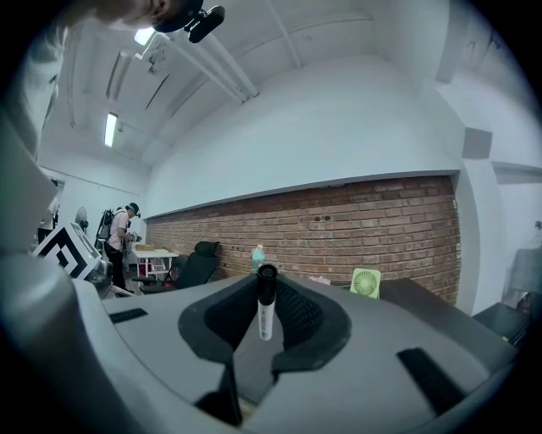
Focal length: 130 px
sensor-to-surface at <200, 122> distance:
1.94 m.
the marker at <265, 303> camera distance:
0.11 m.
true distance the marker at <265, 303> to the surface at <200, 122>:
2.90 m.
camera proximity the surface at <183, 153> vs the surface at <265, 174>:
The surface at <265, 174>.
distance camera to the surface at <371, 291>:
0.42 m.
